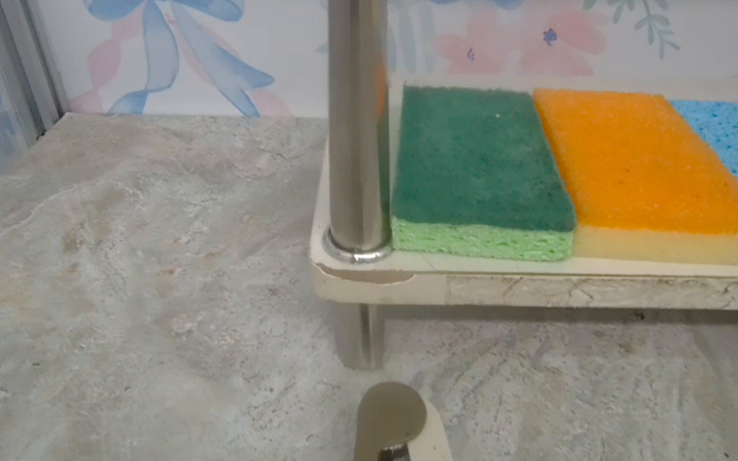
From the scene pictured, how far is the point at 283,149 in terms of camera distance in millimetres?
422

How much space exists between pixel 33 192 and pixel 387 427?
1.030ft

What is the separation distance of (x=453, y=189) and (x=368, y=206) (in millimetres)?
38

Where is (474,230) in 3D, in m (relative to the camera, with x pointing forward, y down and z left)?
(0.207, 0.001, -0.040)

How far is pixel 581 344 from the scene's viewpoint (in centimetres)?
26.9

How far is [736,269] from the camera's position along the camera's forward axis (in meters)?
0.211

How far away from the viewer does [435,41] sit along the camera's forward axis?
0.469 m

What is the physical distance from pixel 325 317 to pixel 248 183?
5.61 inches

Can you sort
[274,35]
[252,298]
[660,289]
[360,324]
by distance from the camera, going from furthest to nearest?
[274,35]
[252,298]
[360,324]
[660,289]

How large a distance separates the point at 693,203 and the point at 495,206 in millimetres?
80

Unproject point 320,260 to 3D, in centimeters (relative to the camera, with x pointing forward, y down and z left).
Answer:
(21.4, 1.2, 2.0)

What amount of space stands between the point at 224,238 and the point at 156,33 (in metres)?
0.235

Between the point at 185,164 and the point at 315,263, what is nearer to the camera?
the point at 315,263

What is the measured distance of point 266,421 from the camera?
9.21 inches

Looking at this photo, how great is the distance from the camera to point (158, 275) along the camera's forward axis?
1.017 ft

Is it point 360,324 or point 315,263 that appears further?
point 360,324

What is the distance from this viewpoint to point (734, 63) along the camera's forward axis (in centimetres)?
47.4

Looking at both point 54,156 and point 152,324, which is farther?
point 54,156

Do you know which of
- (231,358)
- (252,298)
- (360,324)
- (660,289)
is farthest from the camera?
(252,298)

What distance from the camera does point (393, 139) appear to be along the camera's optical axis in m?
0.257

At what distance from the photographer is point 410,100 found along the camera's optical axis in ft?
0.934

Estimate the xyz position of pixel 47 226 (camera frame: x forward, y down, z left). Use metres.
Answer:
(0.346, -0.002, 0.209)

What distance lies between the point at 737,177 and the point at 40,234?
0.385 meters
